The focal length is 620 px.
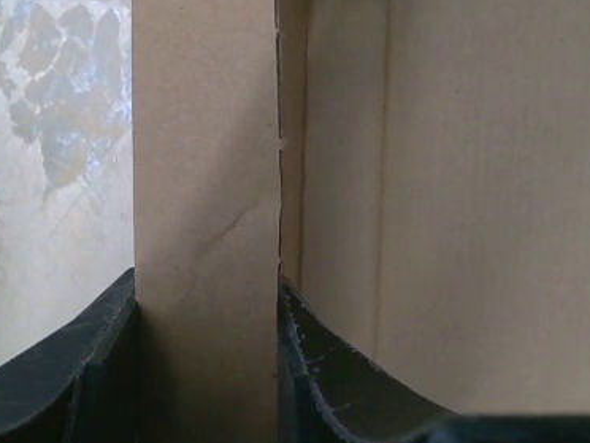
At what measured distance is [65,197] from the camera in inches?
10.76

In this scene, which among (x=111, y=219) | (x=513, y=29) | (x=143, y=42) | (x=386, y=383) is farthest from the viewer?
(x=111, y=219)

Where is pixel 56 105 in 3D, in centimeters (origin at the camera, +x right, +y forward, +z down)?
(-10.7, 26.7, -5.2)

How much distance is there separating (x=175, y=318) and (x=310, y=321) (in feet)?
0.084

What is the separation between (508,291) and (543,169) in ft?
0.151

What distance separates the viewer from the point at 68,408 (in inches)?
2.76

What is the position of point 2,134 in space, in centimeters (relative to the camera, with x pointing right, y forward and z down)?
(-13.6, 27.5, -4.0)

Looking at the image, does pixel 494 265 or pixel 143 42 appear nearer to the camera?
pixel 143 42

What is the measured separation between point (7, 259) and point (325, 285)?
6.06 inches

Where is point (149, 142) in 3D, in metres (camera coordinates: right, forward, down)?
(-0.026, 0.109, -0.014)

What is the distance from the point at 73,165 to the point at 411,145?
0.483 ft

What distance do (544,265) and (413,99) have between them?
7.6cm

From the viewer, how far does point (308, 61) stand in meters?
0.234

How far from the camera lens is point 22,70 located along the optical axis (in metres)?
0.267

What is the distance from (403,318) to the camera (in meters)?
0.245

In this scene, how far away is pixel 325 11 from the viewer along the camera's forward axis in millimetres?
228

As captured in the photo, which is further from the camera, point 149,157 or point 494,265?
point 494,265

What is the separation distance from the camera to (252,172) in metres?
0.106

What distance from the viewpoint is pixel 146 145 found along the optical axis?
0.358ft

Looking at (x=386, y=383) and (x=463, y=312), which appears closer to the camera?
(x=386, y=383)

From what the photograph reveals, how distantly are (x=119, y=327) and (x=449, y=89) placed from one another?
164 mm

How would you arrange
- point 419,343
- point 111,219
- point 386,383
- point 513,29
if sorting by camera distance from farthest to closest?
point 111,219
point 419,343
point 513,29
point 386,383

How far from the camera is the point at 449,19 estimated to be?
223mm
